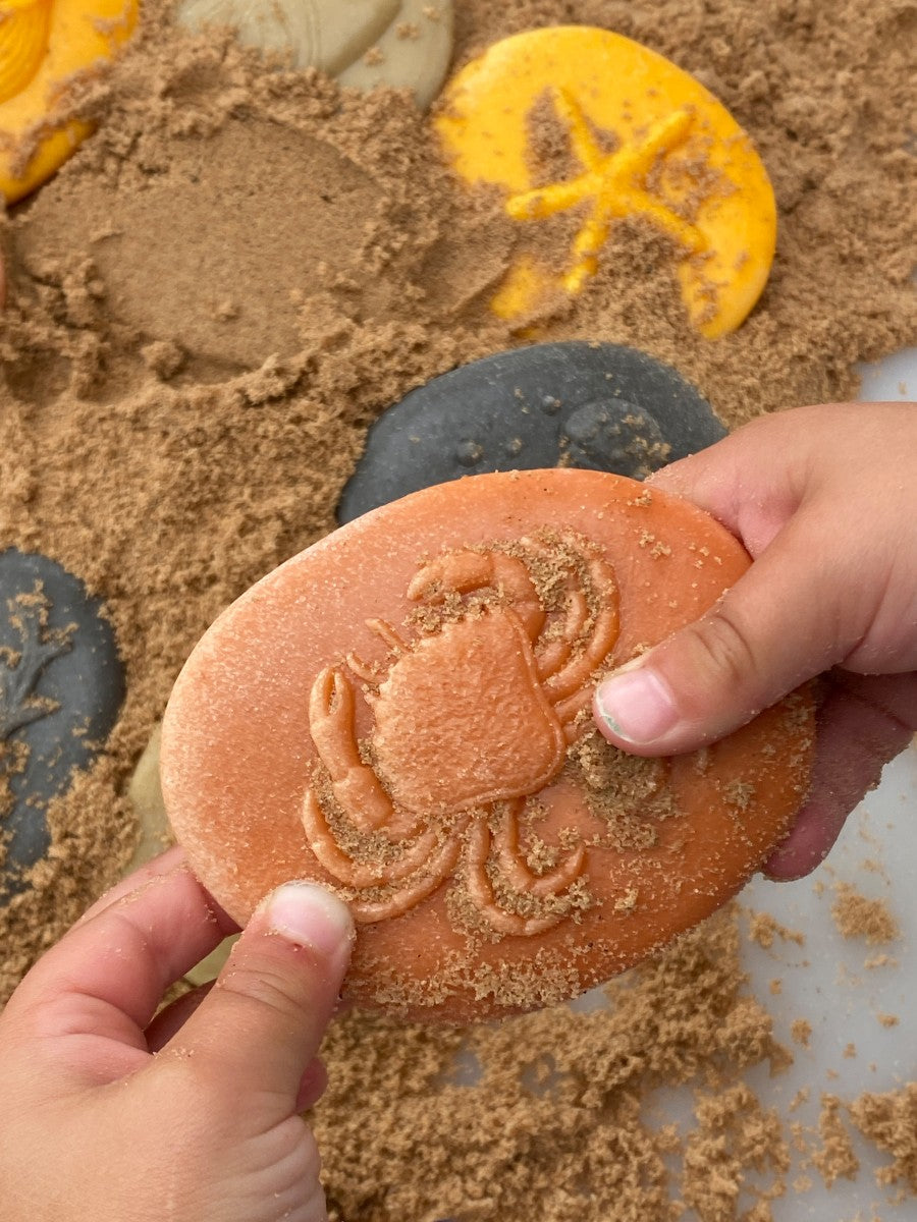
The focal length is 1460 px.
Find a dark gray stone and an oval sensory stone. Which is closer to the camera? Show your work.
Dark gray stone: pixel (532, 422), depth ≈ 25.6 cm
Oval sensory stone: pixel (475, 743), depth ≈ 19.5 cm
Depths: 19.5 < 25.6
Answer: oval sensory stone
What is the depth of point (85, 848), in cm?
24.8
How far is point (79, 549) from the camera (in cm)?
25.1
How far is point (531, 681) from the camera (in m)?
0.20
